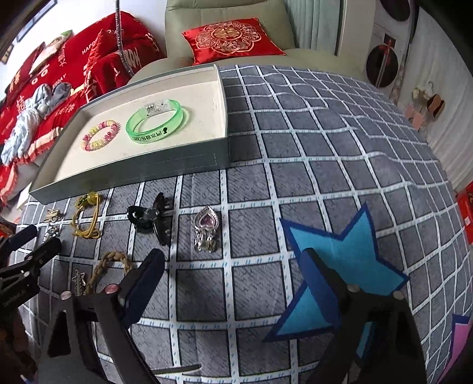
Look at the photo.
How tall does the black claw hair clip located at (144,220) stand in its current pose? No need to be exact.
0.02 meters

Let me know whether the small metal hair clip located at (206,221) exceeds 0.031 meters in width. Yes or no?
no

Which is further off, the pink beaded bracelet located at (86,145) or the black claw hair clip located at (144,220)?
the pink beaded bracelet

